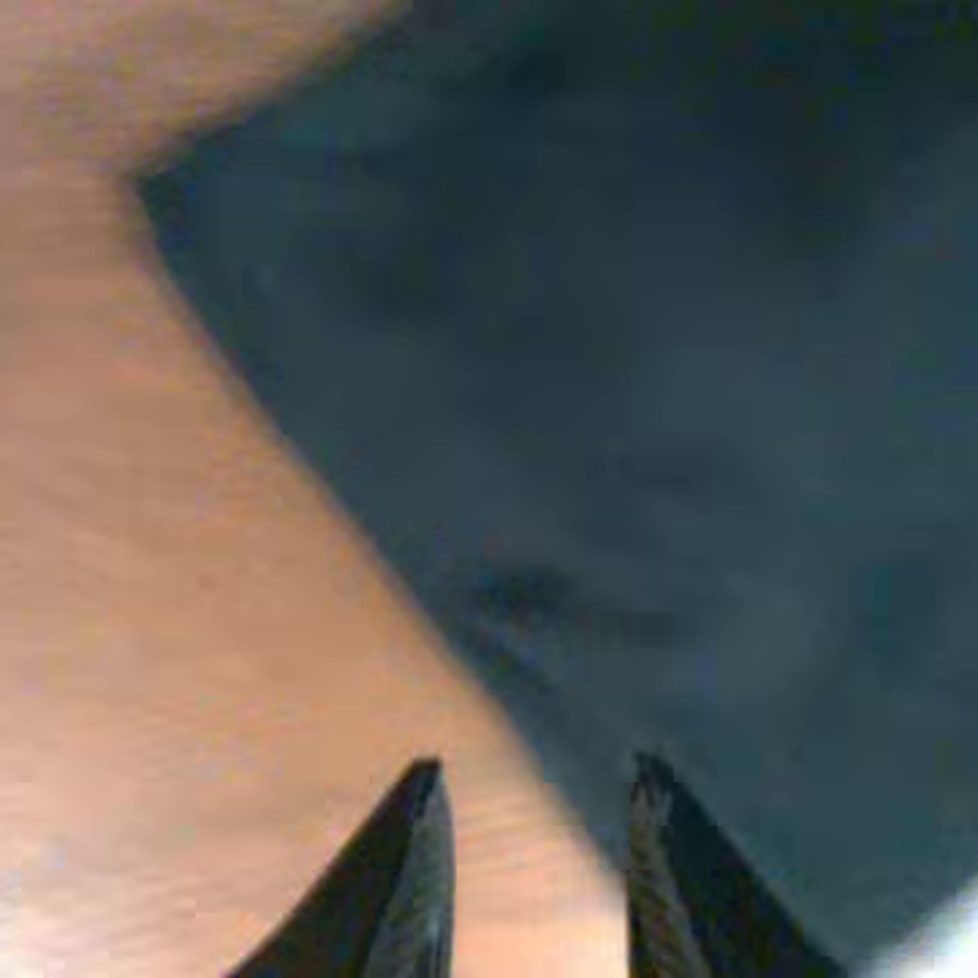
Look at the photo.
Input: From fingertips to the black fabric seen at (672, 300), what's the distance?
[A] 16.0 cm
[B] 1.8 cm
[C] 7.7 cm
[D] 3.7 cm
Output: [A]
